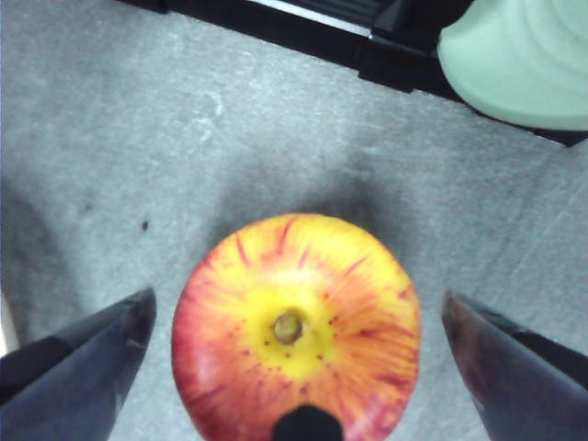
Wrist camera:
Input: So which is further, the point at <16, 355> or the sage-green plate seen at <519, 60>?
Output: the sage-green plate seen at <519, 60>
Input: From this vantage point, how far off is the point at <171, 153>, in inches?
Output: ~6.7 in
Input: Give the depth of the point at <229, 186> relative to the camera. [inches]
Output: ~6.7 in
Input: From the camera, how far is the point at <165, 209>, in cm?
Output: ~16.9 cm
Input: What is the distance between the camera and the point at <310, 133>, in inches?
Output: ~6.8 in
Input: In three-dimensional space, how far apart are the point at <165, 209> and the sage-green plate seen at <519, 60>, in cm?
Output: ~13.5 cm
